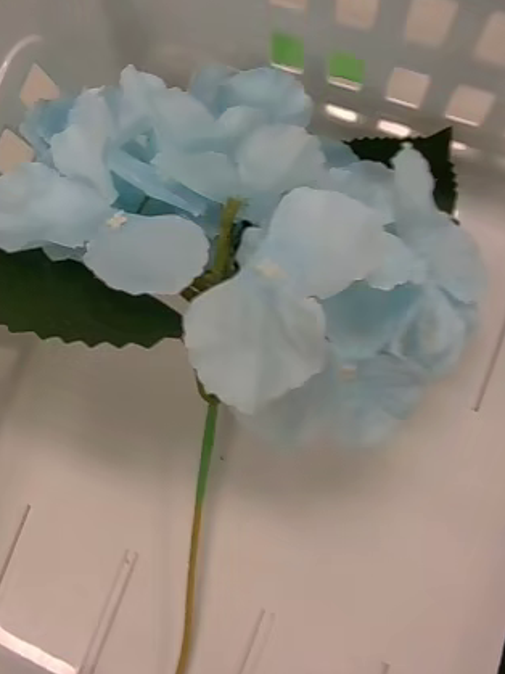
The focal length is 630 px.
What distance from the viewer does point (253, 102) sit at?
20.3 cm

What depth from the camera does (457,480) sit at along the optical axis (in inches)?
10.01

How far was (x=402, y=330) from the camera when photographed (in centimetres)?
21.4

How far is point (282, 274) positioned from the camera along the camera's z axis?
16.9cm

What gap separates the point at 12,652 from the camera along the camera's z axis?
0.26m

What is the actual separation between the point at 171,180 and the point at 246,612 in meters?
0.17

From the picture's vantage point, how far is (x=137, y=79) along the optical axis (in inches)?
7.54

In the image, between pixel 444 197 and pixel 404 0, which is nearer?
pixel 404 0

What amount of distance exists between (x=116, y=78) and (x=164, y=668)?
0.807 ft

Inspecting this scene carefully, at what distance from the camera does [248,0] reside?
225 millimetres

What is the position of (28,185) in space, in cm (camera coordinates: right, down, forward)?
(-6.8, -4.6, 18.7)

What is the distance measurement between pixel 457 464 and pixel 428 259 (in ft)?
0.29

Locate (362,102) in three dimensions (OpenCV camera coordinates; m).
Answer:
(0.045, -0.096, 0.256)

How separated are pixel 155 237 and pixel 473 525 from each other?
6.72 inches

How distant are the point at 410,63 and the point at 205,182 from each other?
10.4 centimetres

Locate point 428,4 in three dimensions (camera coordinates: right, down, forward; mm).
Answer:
(57, -107, 201)

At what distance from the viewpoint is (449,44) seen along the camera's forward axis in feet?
0.70

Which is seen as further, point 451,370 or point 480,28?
point 451,370

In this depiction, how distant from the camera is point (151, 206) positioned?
192 mm

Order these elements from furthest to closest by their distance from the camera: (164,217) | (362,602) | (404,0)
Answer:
(362,602)
(404,0)
(164,217)

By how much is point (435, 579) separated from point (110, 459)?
0.14m

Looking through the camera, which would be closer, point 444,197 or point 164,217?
point 164,217

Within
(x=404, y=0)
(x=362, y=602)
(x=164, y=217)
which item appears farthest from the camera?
(x=362, y=602)
